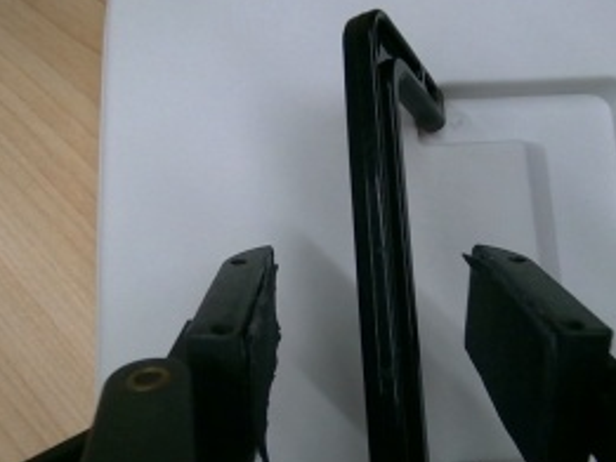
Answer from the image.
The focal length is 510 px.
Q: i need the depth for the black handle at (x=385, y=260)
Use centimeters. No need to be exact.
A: Close to 8 centimeters.
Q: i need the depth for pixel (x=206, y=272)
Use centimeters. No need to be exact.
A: Close to 12 centimeters.
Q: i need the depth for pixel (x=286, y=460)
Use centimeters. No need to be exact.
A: Close to 12 centimeters.
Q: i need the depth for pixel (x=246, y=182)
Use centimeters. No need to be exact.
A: Close to 14 centimeters.
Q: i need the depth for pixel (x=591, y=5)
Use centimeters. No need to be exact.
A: Close to 14 centimeters.
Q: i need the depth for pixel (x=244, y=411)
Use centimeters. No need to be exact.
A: Close to 7 centimeters.
